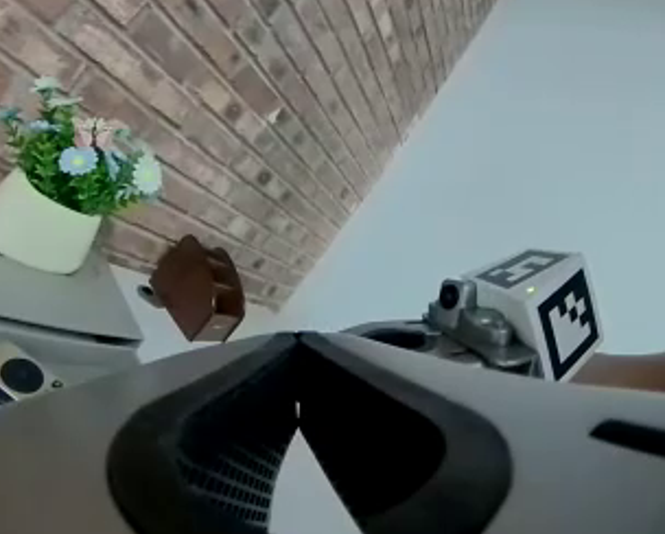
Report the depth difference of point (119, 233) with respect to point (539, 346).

Around 12.4 inches

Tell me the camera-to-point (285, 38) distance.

Around 19.2 inches

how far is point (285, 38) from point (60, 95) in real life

Around 15.2 inches

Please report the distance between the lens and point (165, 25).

Around 13.1 inches

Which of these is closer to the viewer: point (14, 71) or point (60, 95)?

Point (14, 71)

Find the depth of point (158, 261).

Around 23.4 inches

